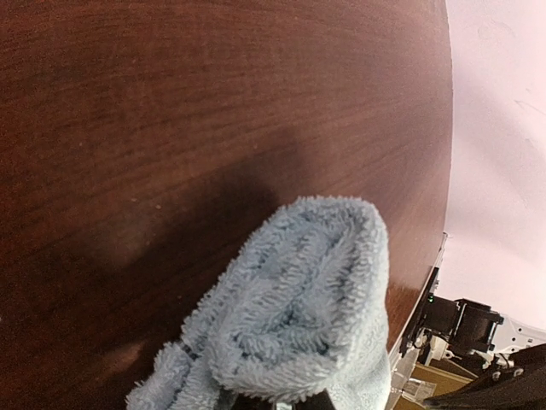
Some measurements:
Q1. from the fingertips, is the light blue towel at x=288, y=328 under 1 centimeter away
A1. Nope

